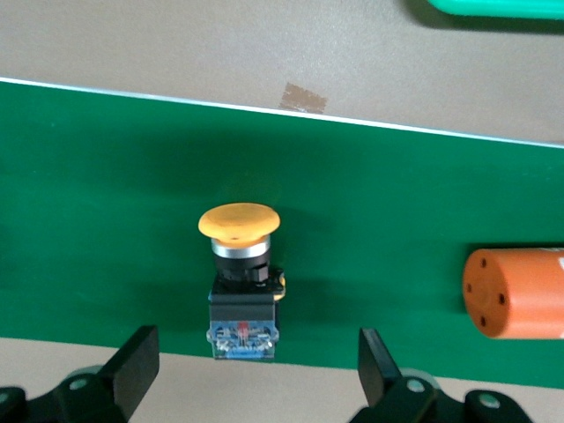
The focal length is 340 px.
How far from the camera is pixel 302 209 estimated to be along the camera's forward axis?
0.588ft

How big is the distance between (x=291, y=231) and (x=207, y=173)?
53 millimetres

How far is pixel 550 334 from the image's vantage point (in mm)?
160

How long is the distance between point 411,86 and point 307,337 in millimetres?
174

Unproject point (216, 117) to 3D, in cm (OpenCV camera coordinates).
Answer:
(-3.3, -4.6, 16.4)

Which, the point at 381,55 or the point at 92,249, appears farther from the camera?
the point at 381,55

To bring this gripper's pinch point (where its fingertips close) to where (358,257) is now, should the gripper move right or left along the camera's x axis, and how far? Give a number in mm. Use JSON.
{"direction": "right", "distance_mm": 51}

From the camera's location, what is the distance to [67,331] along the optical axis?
7.96 inches

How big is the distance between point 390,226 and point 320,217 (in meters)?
0.04

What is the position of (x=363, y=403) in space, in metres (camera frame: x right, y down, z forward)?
(0.071, 0.172, 0.305)

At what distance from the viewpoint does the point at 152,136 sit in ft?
0.55

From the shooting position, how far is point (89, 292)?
19.4cm

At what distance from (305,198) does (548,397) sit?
31.3cm

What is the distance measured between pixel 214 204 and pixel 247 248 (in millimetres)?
34

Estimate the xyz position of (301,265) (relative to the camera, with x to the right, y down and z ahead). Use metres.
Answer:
(0.010, 0.029, 0.189)

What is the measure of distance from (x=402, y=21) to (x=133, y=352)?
232 millimetres

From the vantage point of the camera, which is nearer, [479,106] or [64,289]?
[64,289]

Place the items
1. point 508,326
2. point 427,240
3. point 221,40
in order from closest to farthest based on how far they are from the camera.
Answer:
1. point 508,326
2. point 427,240
3. point 221,40

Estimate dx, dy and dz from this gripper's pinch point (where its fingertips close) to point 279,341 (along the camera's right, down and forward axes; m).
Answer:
(0.008, 0.017, 0.040)

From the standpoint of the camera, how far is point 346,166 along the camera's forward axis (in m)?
0.17

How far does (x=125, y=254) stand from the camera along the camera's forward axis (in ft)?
0.61

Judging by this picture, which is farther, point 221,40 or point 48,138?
point 221,40

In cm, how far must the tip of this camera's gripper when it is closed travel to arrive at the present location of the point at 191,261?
5.7

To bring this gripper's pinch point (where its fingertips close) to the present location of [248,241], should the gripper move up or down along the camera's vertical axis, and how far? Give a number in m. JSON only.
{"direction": "up", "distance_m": 0.046}

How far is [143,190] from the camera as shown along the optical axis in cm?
17.6

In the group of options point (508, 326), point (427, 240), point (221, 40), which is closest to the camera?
point (508, 326)

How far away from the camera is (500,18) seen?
21.1cm
